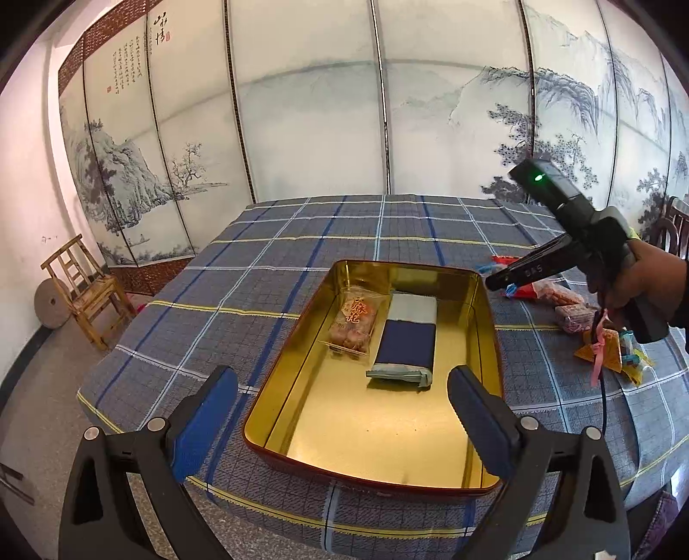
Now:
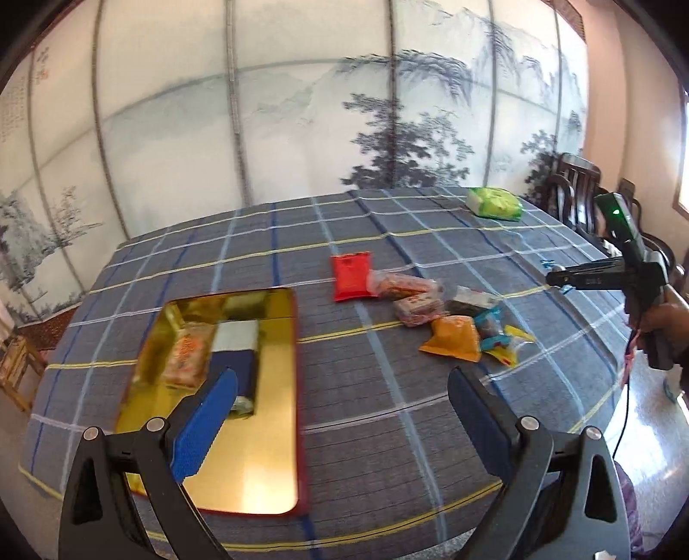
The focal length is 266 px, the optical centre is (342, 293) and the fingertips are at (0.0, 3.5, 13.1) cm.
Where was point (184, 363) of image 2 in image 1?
[356, 326]
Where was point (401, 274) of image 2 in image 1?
[557, 284]
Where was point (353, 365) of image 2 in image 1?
[522, 357]
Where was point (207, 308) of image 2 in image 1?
[374, 276]
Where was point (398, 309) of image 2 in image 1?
[560, 314]
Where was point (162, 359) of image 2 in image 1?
[317, 318]
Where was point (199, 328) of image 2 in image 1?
[366, 293]
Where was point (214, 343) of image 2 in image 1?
[390, 312]
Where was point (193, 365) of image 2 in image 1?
[365, 329]
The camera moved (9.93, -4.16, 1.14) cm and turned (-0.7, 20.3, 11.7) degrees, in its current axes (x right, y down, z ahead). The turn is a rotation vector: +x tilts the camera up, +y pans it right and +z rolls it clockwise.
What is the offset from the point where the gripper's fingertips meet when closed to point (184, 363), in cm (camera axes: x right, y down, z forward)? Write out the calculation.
Match in image 1: (356, 326)
Lens distortion: too large to triangulate
Depth by eye ≈ 24.9 cm
Right of the camera ≈ -17.5 cm
Down from the camera ≈ 7.8 cm
Offset = (right, down, depth) - fingertips = (-17.5, 7.8, 24.9) - (0.0, 3.5, 13.1) = (-17.5, 4.3, 11.8) cm
Is that point where the fingertips would close? no
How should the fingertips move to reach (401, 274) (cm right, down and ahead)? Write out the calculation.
Match in image 1: (557, 284)
Lens distortion: too large to triangulate
Depth by eye ≈ 36.4 cm
Right of the camera = (x - centre x) × depth / focal length = (401 - 342) × 36.4 / 266 = 8.1 cm
Down from the camera = (y - centre y) × depth / focal length = (274 - 293) × 36.4 / 266 = -2.6 cm
Offset = (right, down, depth) - fingertips = (8.1, -2.6, 36.4) - (0.0, 3.5, 13.1) = (8.1, -6.1, 23.3) cm
Is that point where the fingertips would close? no
